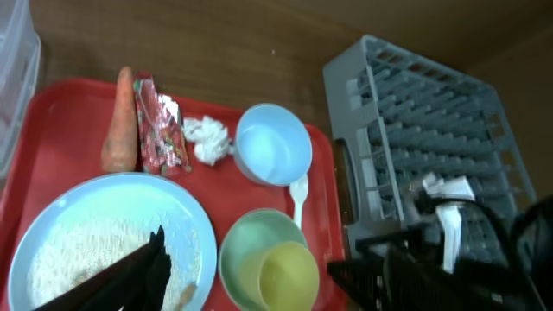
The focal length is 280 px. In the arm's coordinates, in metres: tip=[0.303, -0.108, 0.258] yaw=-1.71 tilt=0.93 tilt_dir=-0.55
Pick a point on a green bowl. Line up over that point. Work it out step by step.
Green bowl: at (263, 228)
Spot straight below the gripper: (164, 260)
Gap right in the picture ≈ 0.119 m
Gap up in the picture ≈ 0.042 m
Picture right, in the arm's axes = (cos(yaw), sin(yaw)) = (cos(-1.71), sin(-1.71)) = (-0.139, -0.990)
Picture up, in the arm's axes = (-sin(yaw), cos(yaw)) = (0.990, -0.139)
Move = gap right × picture right + gap up × picture up = 0.119 × (-0.139, -0.990) + 0.042 × (0.990, -0.139) = (0.025, -0.124) m
Goal = tip + move = (0.303, -0.108) + (0.025, -0.124) = (0.328, -0.232) m
Distance to move = √(0.025² + (-0.124)²) = 0.126 m
Lined up to begin with (within 0.02 m)? 0.126 ≥ 0.02, so no
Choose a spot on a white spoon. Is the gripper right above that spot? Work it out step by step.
White spoon: at (298, 198)
Spot straight below the gripper: (164, 260)
Gap right in the picture ≈ 0.180 m
Gap up in the picture ≈ 0.092 m
Picture right, in the arm's axes = (cos(yaw), sin(yaw)) = (cos(-1.71), sin(-1.71)) = (-0.139, -0.990)
Picture up, in the arm's axes = (-sin(yaw), cos(yaw)) = (0.990, -0.139)
Move = gap right × picture right + gap up × picture up = 0.180 × (-0.139, -0.990) + 0.092 × (0.990, -0.139) = (0.066, -0.191) m
Goal = tip + move = (0.303, -0.108) + (0.066, -0.191) = (0.369, -0.299) m
Distance to move = √(0.066² + (-0.191)²) = 0.202 m
Lined up (within 0.02 m)? 0.202 ≥ 0.02, so no
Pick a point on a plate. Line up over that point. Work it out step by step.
Plate: at (136, 199)
Spot straight below the gripper: (164, 260)
Gap right in the picture ≈ -0.038 m
Gap up in the picture ≈ 0.065 m
Picture right, in the arm's axes = (cos(yaw), sin(yaw)) = (cos(-1.71), sin(-1.71)) = (-0.139, -0.990)
Picture up, in the arm's axes = (-sin(yaw), cos(yaw)) = (0.990, -0.139)
Move = gap right × picture right + gap up × picture up = -0.038 × (-0.139, -0.990) + 0.065 × (0.990, -0.139) = (0.070, 0.029) m
Goal = tip + move = (0.303, -0.108) + (0.070, 0.029) = (0.373, -0.079) m
Distance to move = √(0.070² + 0.029²) = 0.076 m
Lined up to begin with (within 0.02 m)? 0.076 ≥ 0.02, so no
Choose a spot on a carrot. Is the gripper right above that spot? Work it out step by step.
Carrot: at (119, 149)
Spot straight below the gripper: (164, 260)
Gap right in the picture ≈ -0.065 m
Gap up in the picture ≈ 0.111 m
Picture right, in the arm's axes = (cos(yaw), sin(yaw)) = (cos(-1.71), sin(-1.71)) = (-0.139, -0.990)
Picture up, in the arm's axes = (-sin(yaw), cos(yaw)) = (0.990, -0.139)
Move = gap right × picture right + gap up × picture up = -0.065 × (-0.139, -0.990) + 0.111 × (0.990, -0.139) = (0.119, 0.049) m
Goal = tip + move = (0.303, -0.108) + (0.119, 0.049) = (0.422, -0.059) m
Distance to move = √(0.119² + 0.049²) = 0.129 m
Lined up (within 0.02 m)? 0.129 ≥ 0.02, so no
